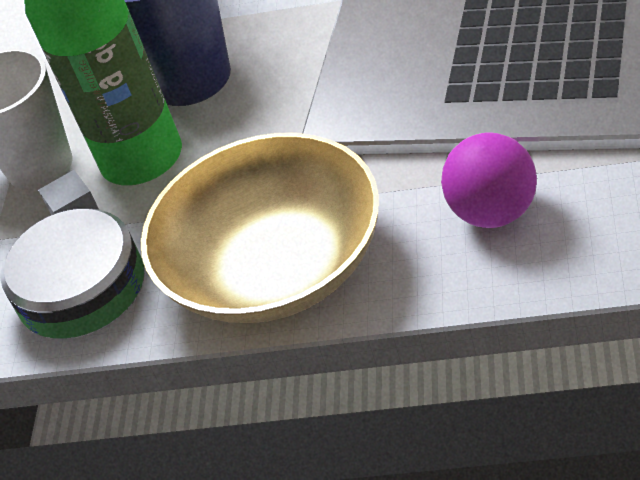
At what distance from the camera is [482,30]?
968 mm

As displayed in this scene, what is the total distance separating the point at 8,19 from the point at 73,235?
311 mm

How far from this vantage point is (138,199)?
949 mm

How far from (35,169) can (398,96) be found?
25.0cm

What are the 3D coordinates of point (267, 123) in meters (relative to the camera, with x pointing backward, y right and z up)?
(-0.972, -0.036, 0.080)

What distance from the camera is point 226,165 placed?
0.903 m

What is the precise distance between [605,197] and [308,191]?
184mm

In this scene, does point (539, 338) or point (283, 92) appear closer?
point (539, 338)

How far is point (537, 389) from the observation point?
1.533m

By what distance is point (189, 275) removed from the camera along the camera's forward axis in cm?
87.2

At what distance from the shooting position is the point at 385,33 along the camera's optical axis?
0.990 m

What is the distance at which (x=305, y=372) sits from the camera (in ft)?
2.786

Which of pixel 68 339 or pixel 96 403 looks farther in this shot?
pixel 96 403

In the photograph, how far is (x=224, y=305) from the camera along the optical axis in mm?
855

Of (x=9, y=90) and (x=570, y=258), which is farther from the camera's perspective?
(x=9, y=90)

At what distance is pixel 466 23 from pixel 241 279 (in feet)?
0.822

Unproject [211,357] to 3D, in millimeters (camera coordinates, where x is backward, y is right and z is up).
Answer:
(-843, -64, -70)
